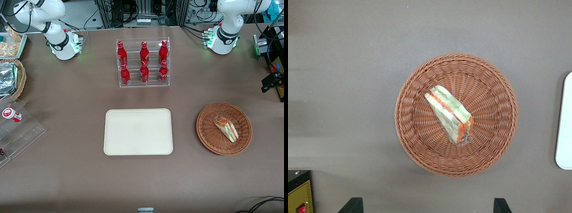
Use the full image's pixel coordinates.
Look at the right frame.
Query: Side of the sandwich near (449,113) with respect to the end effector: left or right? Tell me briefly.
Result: Hmm, right.
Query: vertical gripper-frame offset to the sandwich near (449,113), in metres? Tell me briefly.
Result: Roughly 0.037 m up.
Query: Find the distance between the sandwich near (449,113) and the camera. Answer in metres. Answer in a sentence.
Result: That's 0.466 m.
